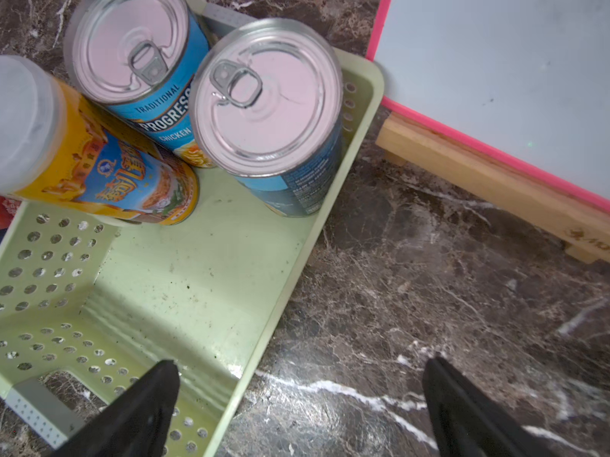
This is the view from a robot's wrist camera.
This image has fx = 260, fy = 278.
Depth ordering question: the yellow can located at (92, 171) in front of the spot at pixel (546, 391) relative to the camera?
A: Yes
B: No
A
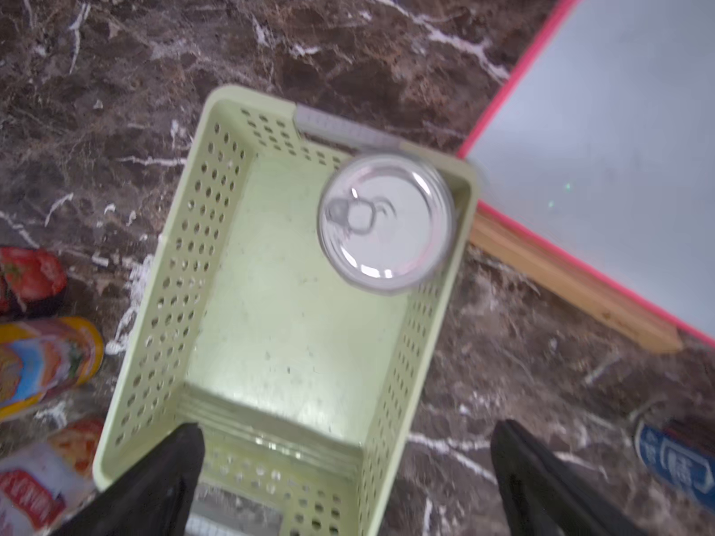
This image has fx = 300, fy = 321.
Depth ordering question: the spot at pixel (652, 161) in front of the basket located at (178, 259) relative to the camera?
A: No
B: Yes
B
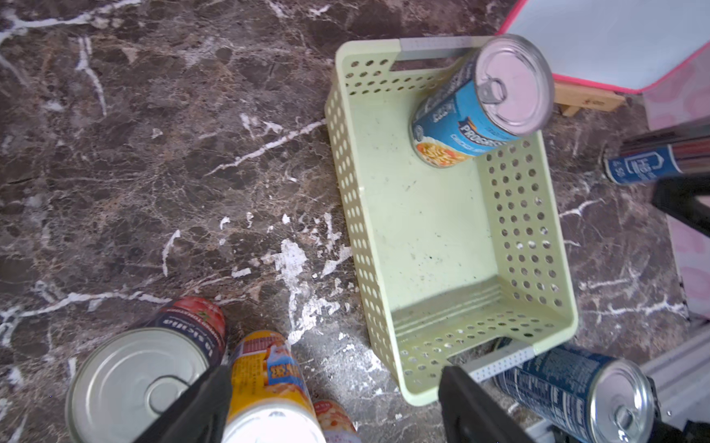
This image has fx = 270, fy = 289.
Depth ordering question: the spot at pixel (370, 56) in front of the whiteboard located at (630, 23) relative to the camera?
A: Yes
B: No
A
